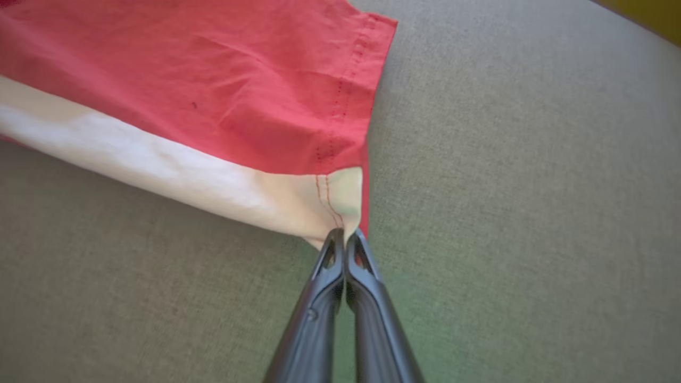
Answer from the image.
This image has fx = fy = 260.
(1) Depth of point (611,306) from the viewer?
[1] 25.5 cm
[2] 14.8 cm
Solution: [2]
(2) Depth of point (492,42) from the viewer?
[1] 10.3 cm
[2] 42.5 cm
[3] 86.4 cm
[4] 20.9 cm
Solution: [4]
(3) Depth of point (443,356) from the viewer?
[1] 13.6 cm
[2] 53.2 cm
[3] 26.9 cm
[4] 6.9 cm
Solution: [1]
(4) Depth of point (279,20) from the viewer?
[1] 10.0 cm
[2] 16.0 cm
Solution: [2]
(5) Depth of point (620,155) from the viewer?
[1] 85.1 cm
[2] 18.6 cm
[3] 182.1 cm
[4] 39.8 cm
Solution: [2]
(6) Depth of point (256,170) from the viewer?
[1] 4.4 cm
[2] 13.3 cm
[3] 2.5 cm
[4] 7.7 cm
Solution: [2]
